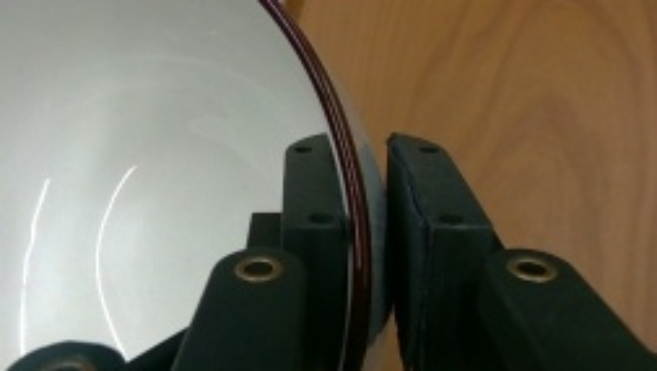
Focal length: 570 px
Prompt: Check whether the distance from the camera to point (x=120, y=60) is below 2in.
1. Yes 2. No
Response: 2.

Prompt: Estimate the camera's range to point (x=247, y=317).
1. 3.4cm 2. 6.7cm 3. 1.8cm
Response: 2.

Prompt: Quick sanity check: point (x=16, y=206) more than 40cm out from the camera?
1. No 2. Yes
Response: 1.

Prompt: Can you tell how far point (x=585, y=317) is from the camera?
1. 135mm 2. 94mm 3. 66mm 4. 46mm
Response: 3.

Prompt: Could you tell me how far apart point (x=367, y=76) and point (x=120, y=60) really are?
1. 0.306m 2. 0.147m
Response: 2.

